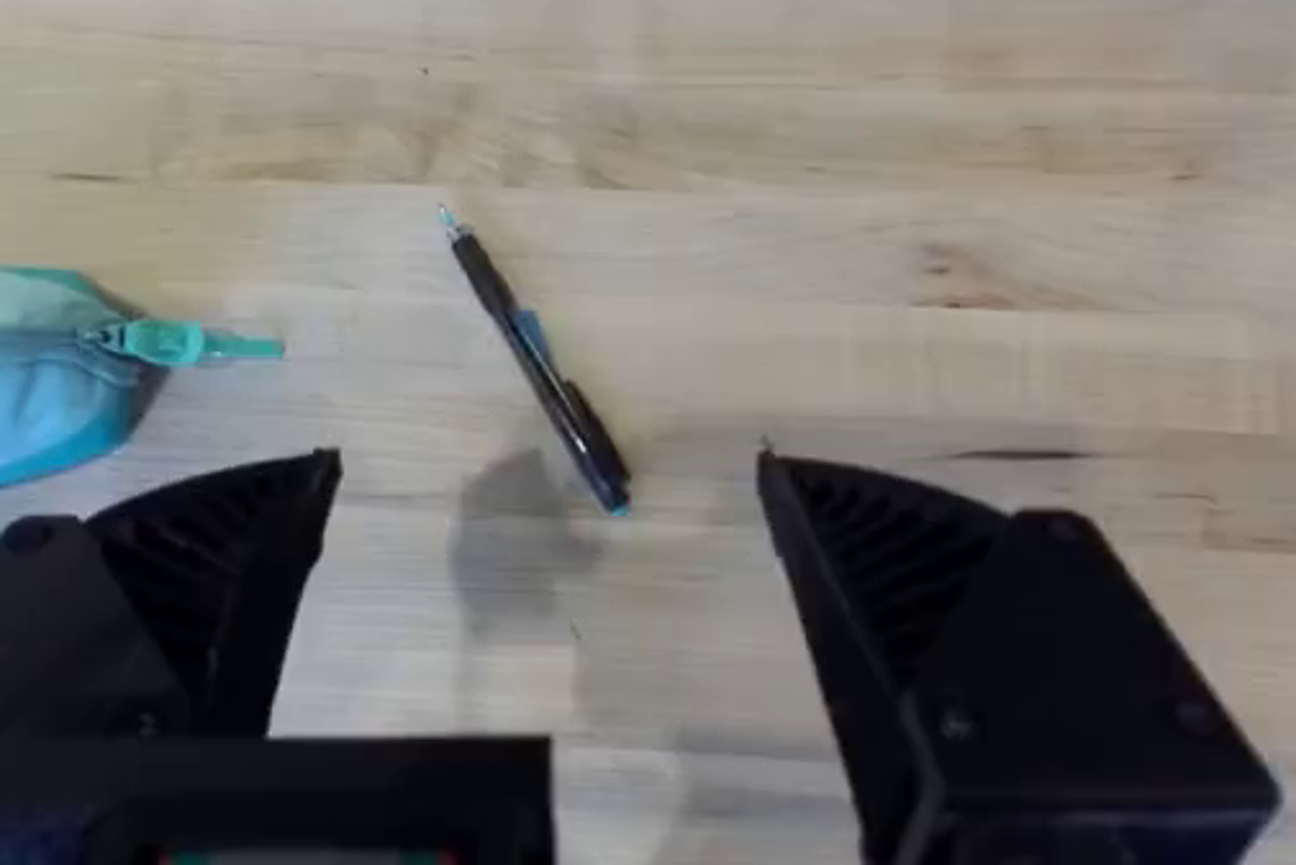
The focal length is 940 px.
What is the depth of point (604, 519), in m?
0.38
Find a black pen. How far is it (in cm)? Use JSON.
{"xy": [576, 424], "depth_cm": 37.7}
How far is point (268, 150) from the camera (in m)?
0.41
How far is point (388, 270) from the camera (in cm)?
39.6
